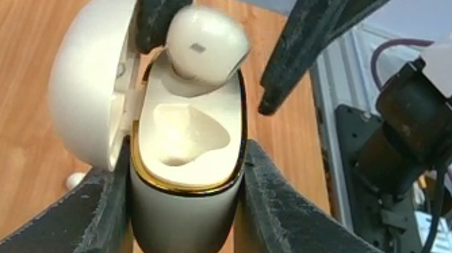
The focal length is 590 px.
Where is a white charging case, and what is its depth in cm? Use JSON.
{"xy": [180, 121], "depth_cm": 11.7}
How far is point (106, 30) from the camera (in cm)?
11.3
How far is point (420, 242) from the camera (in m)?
0.57
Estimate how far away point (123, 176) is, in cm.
11.7
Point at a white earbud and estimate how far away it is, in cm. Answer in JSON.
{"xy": [209, 43], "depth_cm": 12.0}
